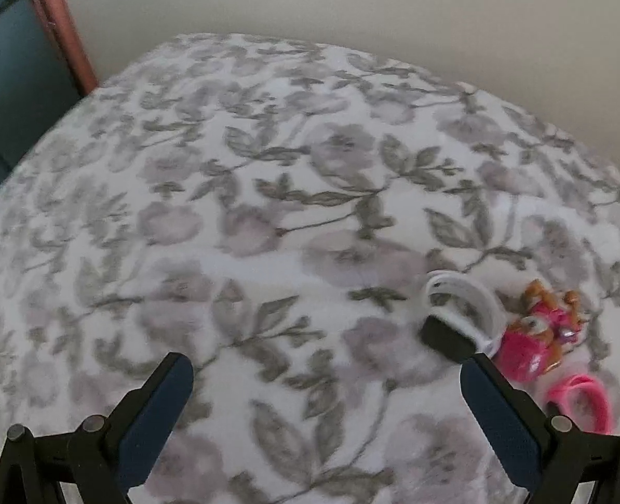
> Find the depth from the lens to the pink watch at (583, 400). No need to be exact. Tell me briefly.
It's roughly 0.14 metres from the lens.
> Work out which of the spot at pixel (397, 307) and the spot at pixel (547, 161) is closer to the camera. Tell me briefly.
It's the spot at pixel (397, 307).
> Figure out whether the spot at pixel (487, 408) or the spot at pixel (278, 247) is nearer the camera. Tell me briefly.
The spot at pixel (487, 408) is closer to the camera.
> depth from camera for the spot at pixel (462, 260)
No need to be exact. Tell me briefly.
Somewhere near 0.20 metres.
